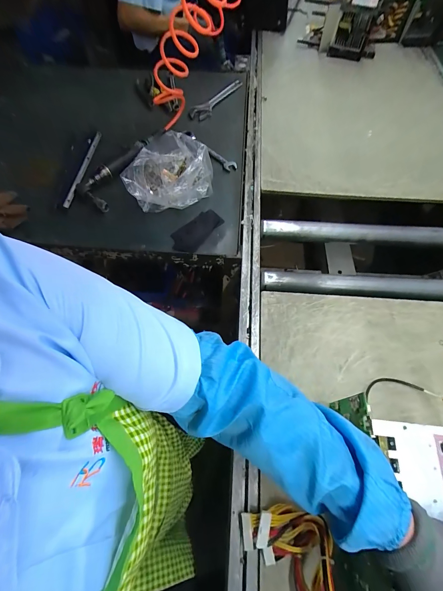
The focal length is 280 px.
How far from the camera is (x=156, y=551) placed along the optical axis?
19.31 inches

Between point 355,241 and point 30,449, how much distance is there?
27.68 inches

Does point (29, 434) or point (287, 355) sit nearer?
point (29, 434)

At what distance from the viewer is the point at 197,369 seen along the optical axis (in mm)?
266

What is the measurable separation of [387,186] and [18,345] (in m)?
0.820

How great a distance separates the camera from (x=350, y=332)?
527mm

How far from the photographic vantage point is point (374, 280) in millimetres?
591

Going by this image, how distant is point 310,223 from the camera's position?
0.675 metres

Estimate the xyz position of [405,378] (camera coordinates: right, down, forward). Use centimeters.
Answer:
(32.4, 14.7, 48.8)

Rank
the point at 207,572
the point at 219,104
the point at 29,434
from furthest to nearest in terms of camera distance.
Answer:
the point at 219,104 > the point at 207,572 > the point at 29,434

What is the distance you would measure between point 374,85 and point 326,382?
3.190 feet

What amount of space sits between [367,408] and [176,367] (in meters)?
0.263

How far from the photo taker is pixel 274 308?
55.1 centimetres

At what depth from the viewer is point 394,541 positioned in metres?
0.244

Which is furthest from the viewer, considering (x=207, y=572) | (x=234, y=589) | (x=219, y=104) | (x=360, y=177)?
(x=219, y=104)

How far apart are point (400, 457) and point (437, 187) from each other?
682mm

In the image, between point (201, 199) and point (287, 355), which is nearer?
point (287, 355)

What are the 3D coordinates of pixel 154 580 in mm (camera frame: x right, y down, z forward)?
(-112, 478, 464)

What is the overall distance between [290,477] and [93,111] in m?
1.323

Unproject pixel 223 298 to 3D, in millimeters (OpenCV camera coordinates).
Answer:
(6, 9, 735)

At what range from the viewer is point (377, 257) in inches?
42.49

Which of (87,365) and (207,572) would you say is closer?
(87,365)

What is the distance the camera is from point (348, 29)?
3.030ft
